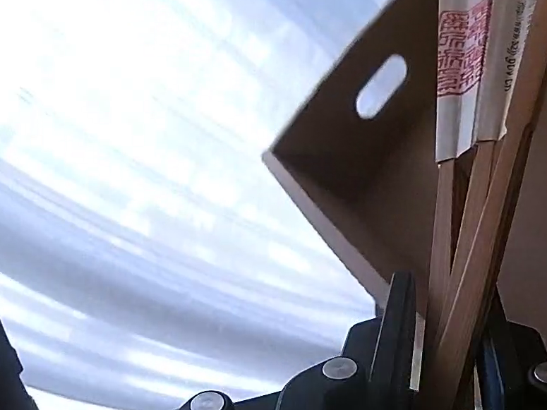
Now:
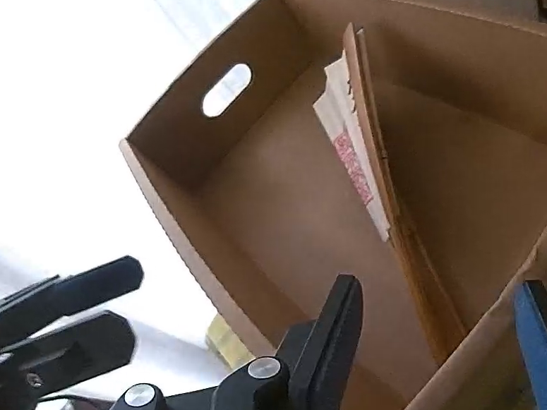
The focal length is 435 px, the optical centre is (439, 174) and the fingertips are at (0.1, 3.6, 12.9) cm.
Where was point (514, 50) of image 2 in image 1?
out of view
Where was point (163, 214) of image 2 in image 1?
[323, 225]
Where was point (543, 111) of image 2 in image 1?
out of view
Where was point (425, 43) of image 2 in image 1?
out of view
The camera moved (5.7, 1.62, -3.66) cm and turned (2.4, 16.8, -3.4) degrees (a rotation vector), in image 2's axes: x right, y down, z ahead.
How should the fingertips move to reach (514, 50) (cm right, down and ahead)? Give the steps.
Same point in image 1: out of view, so can't triangulate
Depth by eye ≈ 25.2 cm
Right of the camera ≈ 4.5 cm
Down from the camera ≈ -7.5 cm
From the fingertips = (right, down, depth) - fingertips = (4.5, -7.5, 25.2) - (0.1, 3.6, 12.9) = (4.4, -11.1, 12.3) cm
Would closing now pinch that exact spot? no
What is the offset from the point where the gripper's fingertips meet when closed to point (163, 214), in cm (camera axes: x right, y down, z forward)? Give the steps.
Same point in image 1: (323, 225)
Lens distortion: too large to triangulate
Depth by eye ≈ 25.0 cm
Right of the camera ≈ -18.6 cm
Down from the camera ≈ 2.7 cm
From the fingertips = (right, down, depth) - fingertips = (-18.6, 2.7, 25.0) - (0.1, 3.6, 12.9) = (-18.7, -0.9, 12.1) cm
Would closing now pinch that exact spot? no
